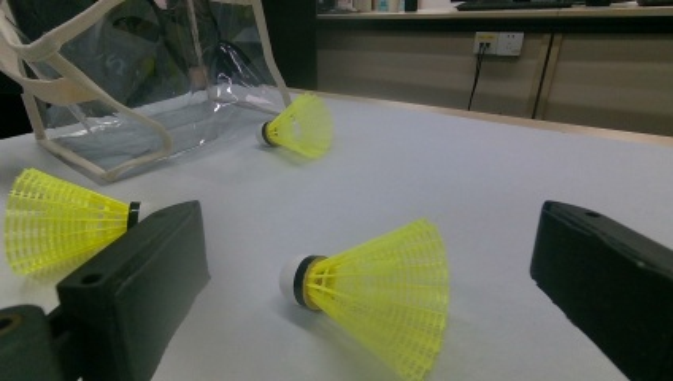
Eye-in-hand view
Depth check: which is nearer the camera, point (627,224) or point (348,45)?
Point (627,224)
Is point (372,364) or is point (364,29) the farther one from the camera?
Point (364,29)
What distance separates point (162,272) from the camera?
About 0.064 m
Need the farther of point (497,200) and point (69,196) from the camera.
Point (497,200)
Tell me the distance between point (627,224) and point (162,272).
About 0.280 m
